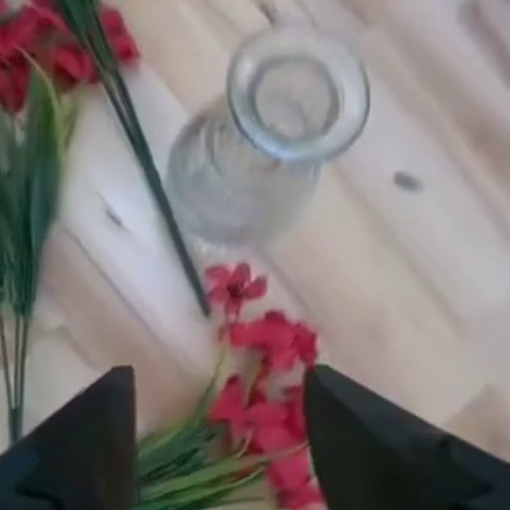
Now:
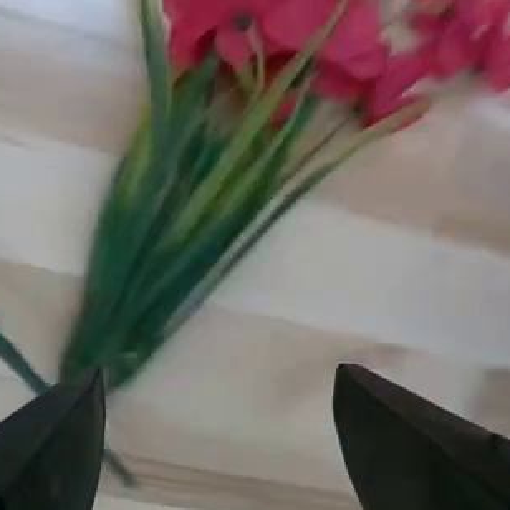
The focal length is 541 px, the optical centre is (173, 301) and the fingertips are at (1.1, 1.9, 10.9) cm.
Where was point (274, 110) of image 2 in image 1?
[239, 469]
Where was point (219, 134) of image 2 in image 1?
[203, 460]
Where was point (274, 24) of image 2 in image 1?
[262, 433]
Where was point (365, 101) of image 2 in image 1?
[284, 494]
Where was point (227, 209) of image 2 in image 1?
[183, 500]
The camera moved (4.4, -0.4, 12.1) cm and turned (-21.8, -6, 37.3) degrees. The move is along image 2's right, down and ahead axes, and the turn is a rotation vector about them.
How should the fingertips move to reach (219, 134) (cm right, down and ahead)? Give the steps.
Same point in image 1: (203, 460)
Lens distortion: small
With the camera's turn undone = (203, 460) rotated by (21.8, 6, -37.3) degrees = (280, 196)
Disparity in y = 196 − 134 = 62 px
Pixels from centre = 196 − 301 = -105 px
Depth = (focal length × move down − pixels from centre × move ahead) ÷ disparity = (541 × (-0.4) − (-105) × 12.1) ÷ 62 = (-216.4 − (-1270.5)) ÷ 62 = 1054.1 ÷ 62 = 17.0 cm
Right of the camera = (x − centre x) × depth ÷ focal length = (219 − 173) × 17.0 ÷ 541 = 1.4 cm
Down from the camera = (y − centre y) × depth ÷ focal length = (134 − 301) × 17.0 ÷ 541 = -5.2 cm
From the fingertips = (right, down, depth) − fingertips = (1.4, -5.2, 17.0) − (1.1, 1.9, 10.9) = (0.3, -7.1, 6.1) cm
Between the fingers? no
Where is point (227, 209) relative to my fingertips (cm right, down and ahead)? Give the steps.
Same point in image 1: (183, 500)
Lens distortion: small
With the camera's turn undone = (183, 500) rotated by (21.8, 6, -37.3) degrees = (285, 239)
Disparity in x = 285 − 227 = 58 px
Pixels from centre = 285 − 173 = 112 px
Depth = (focal length × move right − pixels from centre × move ahead) ÷ disparity = (541 × 4.4 − 112 × 12.1) ÷ 58 = (2380.4 − 1355.2) ÷ 58 = 1025.2 ÷ 58 = 17.7 cm
Right of the camera = (x − centre x) × depth ÷ focal length = (227 − 173) × 17.7 ÷ 541 = 1.8 cm
Down from the camera = (y − centre y) × depth ÷ focal length = (209 − 301) × 17.7 ÷ 541 = -3.0 cm
From the fingertips = (right, down, depth) − fingertips = (1.8, -3.0, 17.7) − (1.1, 1.9, 10.9) = (0.7, -4.9, 6.8) cm
Between the fingers? no
